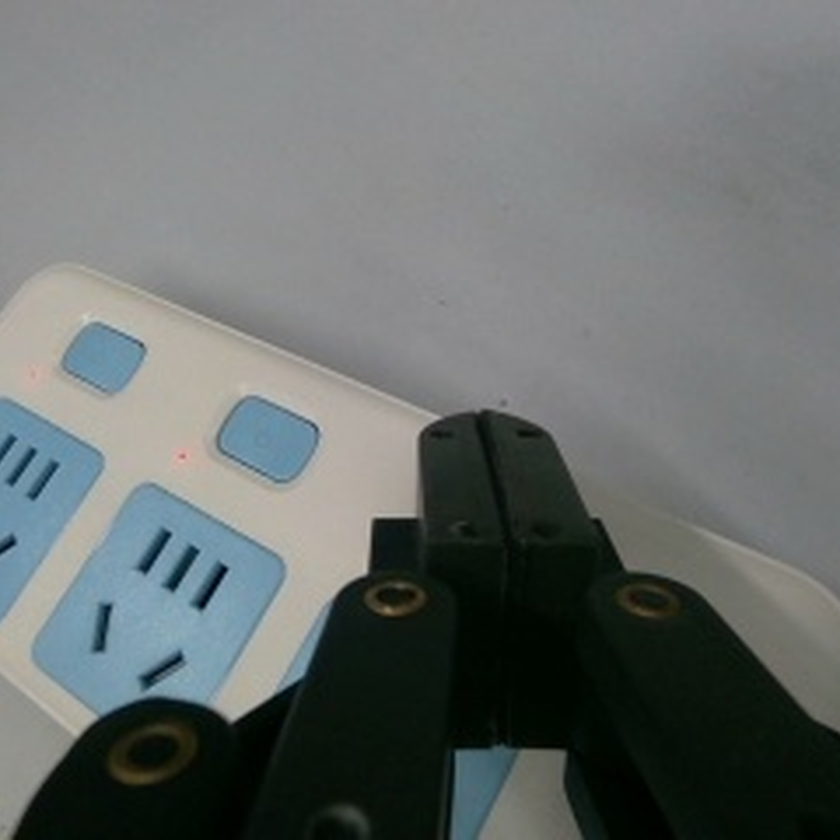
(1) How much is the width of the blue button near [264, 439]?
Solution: Around 1.1 cm, I'd say.
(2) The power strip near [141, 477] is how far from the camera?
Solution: Somewhere near 13.2 cm.
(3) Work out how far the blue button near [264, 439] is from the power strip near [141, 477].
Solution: My estimate is 2.3 cm.
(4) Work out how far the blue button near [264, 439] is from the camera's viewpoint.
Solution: Approximately 12.9 cm.
